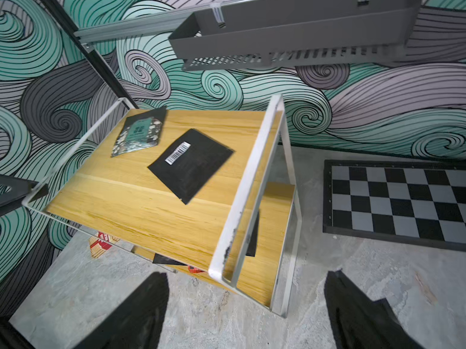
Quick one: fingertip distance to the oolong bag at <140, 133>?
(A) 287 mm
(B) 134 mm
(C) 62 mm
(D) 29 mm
A
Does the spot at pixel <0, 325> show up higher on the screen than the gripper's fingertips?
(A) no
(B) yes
A
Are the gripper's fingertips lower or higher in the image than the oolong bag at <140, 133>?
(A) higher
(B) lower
B
